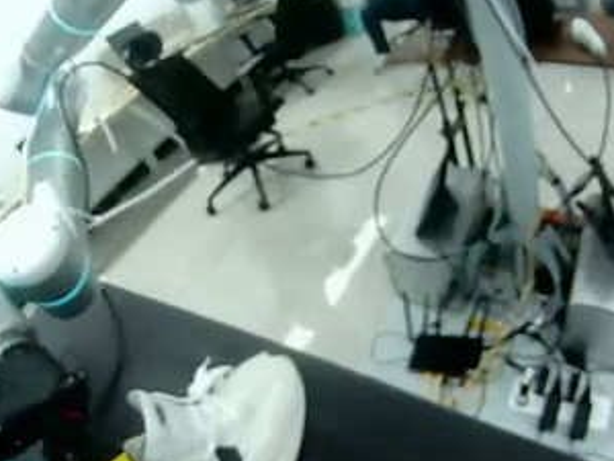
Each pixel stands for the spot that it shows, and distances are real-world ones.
A straight line from the spot at pixel 484,207 to the spot at pixel 111,173 would be 3.01 m long.
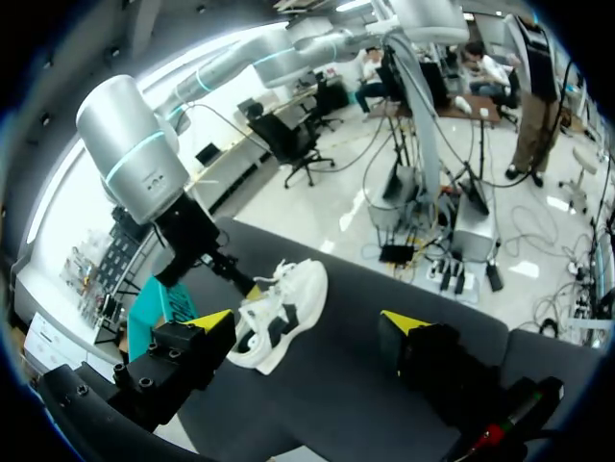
A straight line from the spot at pixel 426,152 to the spot at pixel 315,306 would be 0.84 m long.
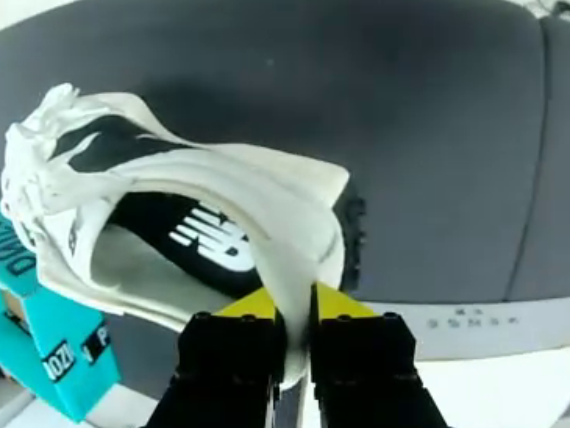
A straight line from the spot at pixel 203,96 to the spot at pixel 486,102 would be 0.32 m long.
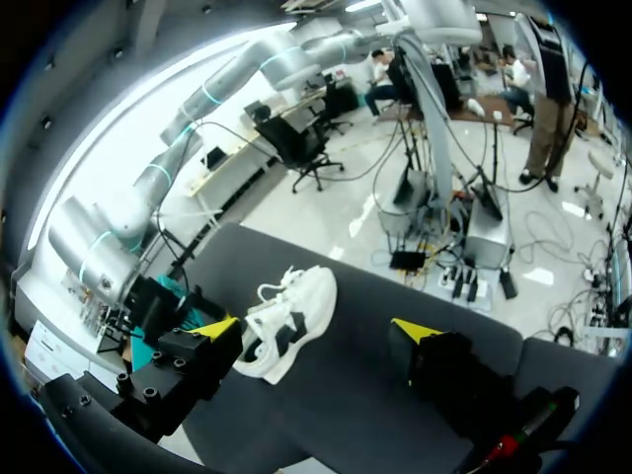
A straight line from the spot at pixel 253,312 to the spot at pixel 355,169 would be 2.15 m long.
